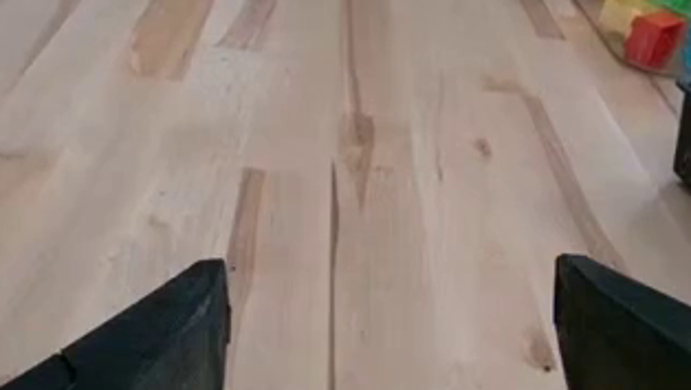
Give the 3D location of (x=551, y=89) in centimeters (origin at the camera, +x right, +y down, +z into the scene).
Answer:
(13.5, -7.0, 47.0)

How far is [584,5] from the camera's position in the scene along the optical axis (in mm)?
593

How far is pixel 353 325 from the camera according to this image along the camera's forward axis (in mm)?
292

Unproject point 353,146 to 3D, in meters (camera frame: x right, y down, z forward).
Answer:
(0.004, -0.027, 0.389)

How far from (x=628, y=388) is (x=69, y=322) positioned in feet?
0.75

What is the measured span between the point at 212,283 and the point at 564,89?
41.7 cm

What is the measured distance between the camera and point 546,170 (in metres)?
0.39

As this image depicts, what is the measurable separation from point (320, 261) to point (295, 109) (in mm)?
122

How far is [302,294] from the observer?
0.30 metres

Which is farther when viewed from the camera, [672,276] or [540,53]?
[540,53]

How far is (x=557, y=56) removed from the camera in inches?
20.19

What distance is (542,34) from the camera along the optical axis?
1.781 ft

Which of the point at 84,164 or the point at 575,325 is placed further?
the point at 84,164

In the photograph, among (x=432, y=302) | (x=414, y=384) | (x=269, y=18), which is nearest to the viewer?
(x=414, y=384)

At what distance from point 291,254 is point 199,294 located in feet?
0.74

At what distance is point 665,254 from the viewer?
35.2 centimetres

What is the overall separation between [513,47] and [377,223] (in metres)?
0.24

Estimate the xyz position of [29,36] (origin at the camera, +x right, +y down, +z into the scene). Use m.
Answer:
(-0.196, -0.098, 0.437)

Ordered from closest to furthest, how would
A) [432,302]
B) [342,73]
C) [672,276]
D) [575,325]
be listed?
[575,325] < [432,302] < [672,276] < [342,73]

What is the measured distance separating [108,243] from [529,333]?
0.601 feet

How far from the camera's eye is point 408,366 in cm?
27.9

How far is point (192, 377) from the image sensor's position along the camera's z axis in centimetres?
8.5

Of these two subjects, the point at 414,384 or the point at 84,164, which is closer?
the point at 414,384
